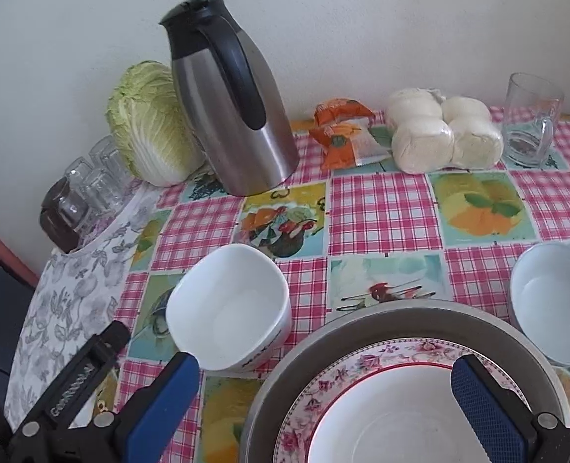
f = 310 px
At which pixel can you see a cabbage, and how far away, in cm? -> 145,125, 38.3 centimetres
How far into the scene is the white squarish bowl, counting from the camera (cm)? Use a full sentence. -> The range from the camera to the white squarish bowl is 31.2 centimetres.
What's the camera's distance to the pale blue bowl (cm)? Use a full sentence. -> From the viewpoint of this photo, the pale blue bowl is 18.1 centimetres away.
